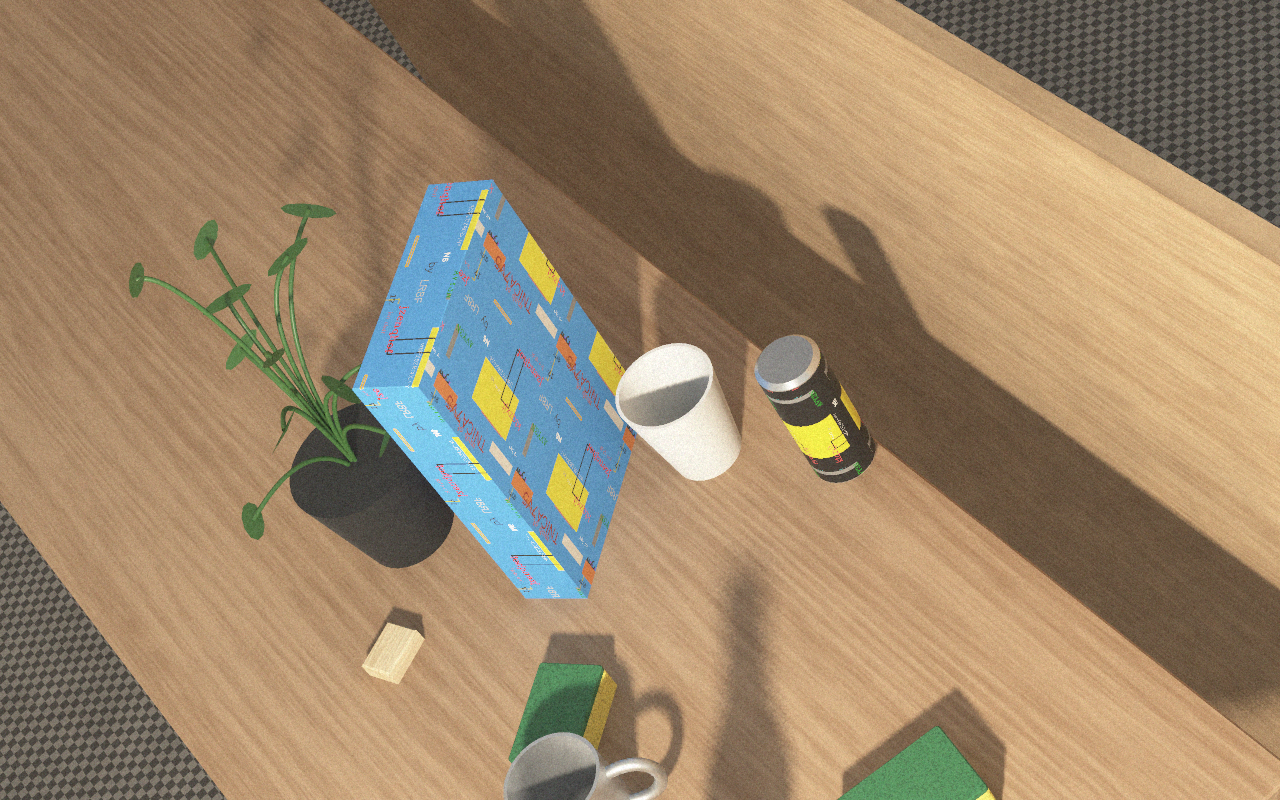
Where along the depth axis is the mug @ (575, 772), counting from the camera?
From where the picture was taken, the mug @ (575, 772) is about 195 centimeters away.
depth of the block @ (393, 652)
Relative to the camera, the block @ (393, 652) sits at a depth of 211 centimeters.
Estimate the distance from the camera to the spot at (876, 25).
From the viewpoint of this photo, the spot at (876, 25) is 175 centimeters away.
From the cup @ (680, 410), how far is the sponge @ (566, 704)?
The sponge @ (566, 704) lies at a distance from the cup @ (680, 410) of about 28 centimeters.
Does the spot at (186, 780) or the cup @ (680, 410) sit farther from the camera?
Between the spot at (186, 780) and the cup @ (680, 410), the greater distance from the camera belongs to the spot at (186, 780).
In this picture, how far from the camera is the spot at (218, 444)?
The z-distance from the camera to the spot at (218, 444) is 237 centimeters.
